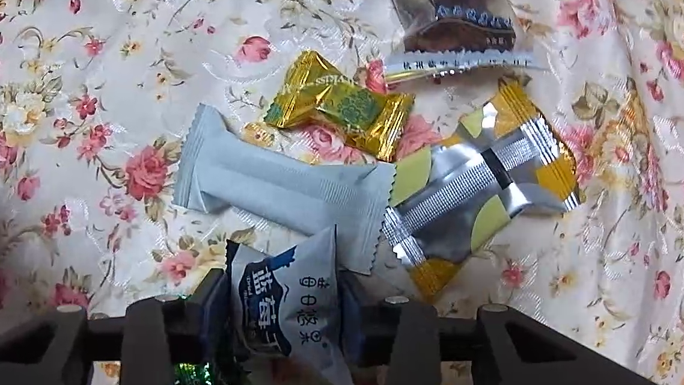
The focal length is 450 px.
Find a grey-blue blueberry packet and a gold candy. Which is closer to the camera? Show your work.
Grey-blue blueberry packet: pixel (286, 301), depth ≈ 12.2 cm
Gold candy: pixel (316, 91), depth ≈ 17.0 cm
Comparison: 12.2 < 17.0
Closer to the camera: grey-blue blueberry packet
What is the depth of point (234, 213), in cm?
17.5
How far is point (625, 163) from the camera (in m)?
0.14
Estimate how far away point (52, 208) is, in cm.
18.9
